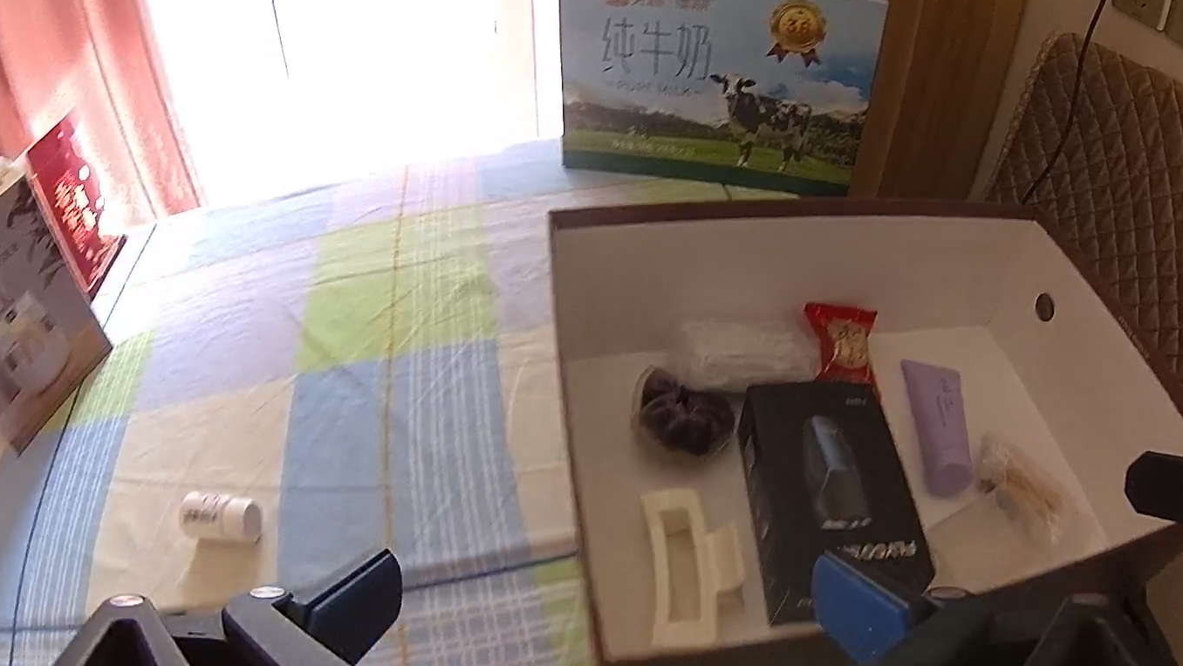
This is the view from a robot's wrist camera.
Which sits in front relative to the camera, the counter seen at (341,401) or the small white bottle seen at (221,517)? small white bottle
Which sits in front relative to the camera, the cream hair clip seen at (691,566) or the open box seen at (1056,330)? cream hair clip
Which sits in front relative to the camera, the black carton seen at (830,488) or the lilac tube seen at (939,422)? black carton
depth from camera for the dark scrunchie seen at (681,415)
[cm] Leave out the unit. 34.8
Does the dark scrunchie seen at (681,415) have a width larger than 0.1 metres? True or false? False.
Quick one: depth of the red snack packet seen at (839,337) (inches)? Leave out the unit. 15.5
